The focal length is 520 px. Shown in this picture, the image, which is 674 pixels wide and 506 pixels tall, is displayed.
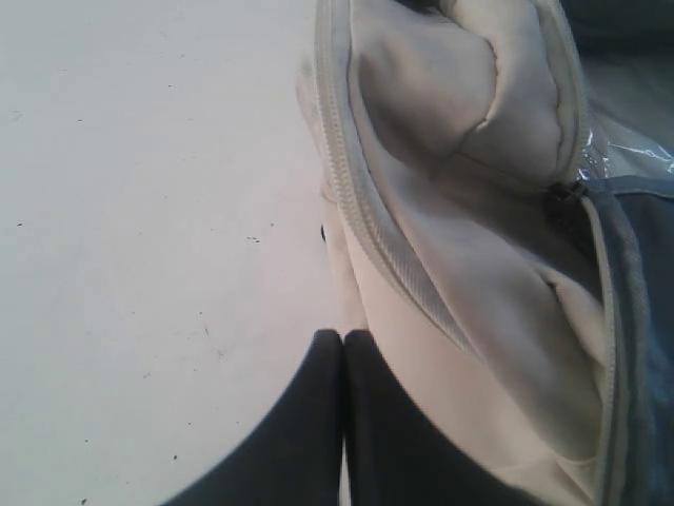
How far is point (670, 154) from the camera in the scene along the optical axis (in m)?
0.263

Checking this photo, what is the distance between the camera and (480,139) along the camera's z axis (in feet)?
0.511

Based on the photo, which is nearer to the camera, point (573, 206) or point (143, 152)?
point (573, 206)

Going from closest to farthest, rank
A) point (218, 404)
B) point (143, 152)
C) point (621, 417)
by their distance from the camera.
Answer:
1. point (621, 417)
2. point (218, 404)
3. point (143, 152)

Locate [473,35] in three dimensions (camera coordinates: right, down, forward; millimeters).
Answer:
(44, -62, 168)

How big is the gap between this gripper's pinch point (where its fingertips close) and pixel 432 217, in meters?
0.052

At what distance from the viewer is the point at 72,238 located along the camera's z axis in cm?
30.7

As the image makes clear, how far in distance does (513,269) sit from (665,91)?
9.12 inches

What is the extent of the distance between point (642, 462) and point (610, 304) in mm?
39

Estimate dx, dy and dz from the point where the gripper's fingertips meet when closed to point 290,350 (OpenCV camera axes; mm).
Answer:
(-23, 27, 131)

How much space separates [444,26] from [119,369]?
20.6 cm

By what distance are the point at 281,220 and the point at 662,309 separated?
210 millimetres

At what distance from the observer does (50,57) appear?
460mm

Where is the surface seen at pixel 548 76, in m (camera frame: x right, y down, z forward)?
(0.066, -0.047, 0.161)

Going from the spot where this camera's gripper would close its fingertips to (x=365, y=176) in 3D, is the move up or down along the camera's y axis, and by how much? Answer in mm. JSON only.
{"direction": "up", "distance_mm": 46}

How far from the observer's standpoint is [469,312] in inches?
5.42

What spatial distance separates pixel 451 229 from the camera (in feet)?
0.483

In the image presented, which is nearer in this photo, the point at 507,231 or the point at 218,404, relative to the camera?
the point at 507,231

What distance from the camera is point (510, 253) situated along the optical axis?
14.8cm

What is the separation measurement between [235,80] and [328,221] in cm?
18.5

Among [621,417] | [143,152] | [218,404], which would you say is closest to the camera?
[621,417]

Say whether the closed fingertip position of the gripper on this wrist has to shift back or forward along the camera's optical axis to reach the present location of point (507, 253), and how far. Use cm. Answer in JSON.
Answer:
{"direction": "forward", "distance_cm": 2.8}

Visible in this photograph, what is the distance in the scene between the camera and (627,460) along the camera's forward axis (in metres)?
0.123

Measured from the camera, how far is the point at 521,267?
0.146m

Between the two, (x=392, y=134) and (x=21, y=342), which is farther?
(x=21, y=342)

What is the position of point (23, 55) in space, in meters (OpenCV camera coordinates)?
(-0.276, -0.154, 0.464)

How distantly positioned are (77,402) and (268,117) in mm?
233
